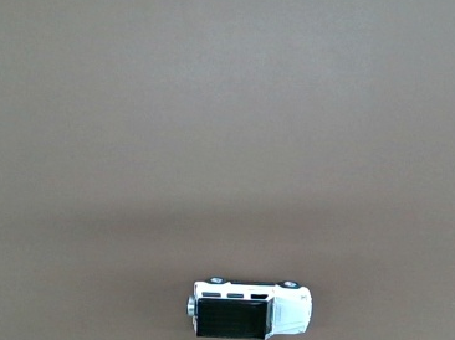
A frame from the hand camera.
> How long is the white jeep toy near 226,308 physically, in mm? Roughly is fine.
around 130 millimeters
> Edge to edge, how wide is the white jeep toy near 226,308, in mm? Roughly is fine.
Best guess: 55 millimeters.
